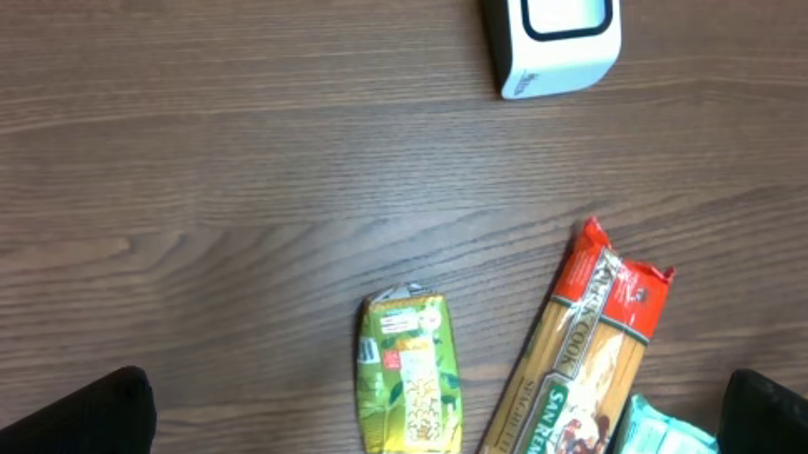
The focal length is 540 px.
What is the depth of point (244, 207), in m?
0.406
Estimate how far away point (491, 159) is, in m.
0.444
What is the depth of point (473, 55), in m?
0.455
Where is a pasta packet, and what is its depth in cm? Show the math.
Pixel: (406, 356)
Edge pixels: (358, 394), (460, 387)
Apparent size = sqrt((460 - 358)**2 + (394 - 387)**2) = 102 px
Real size ~ 7.2 cm
Distance = focal length * real size / apparent size = 540 * 7.2 / 102 = 38.1 cm
